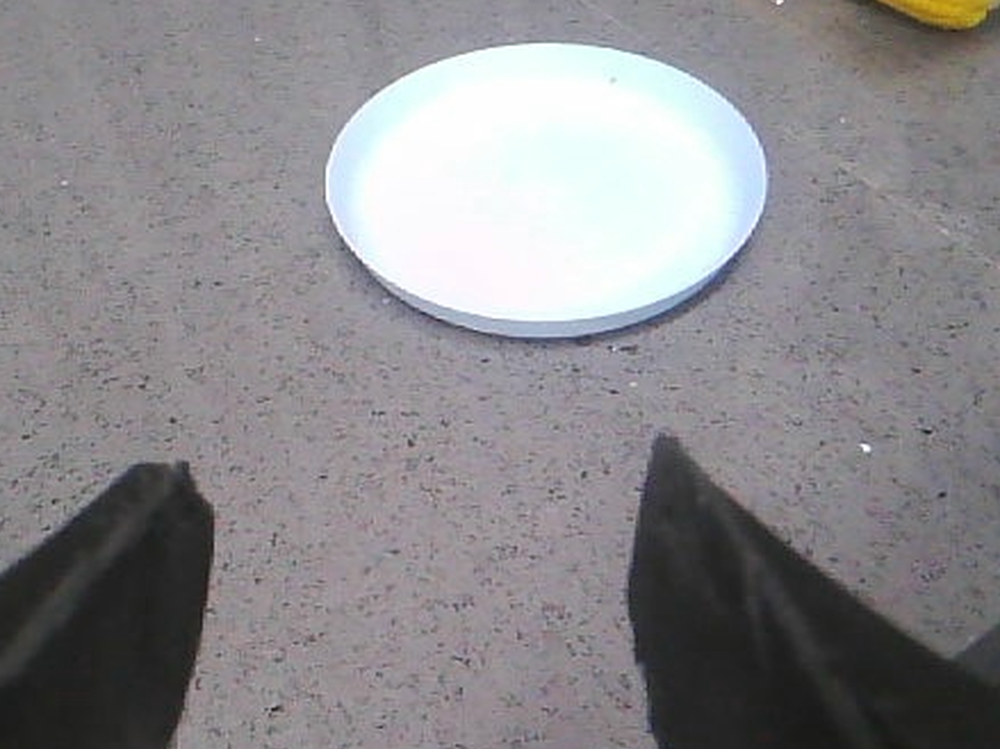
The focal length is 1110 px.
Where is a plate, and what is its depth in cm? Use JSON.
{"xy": [534, 192], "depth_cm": 48.1}
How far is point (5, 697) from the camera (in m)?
0.075
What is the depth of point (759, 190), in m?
0.452
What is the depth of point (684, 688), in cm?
10.2
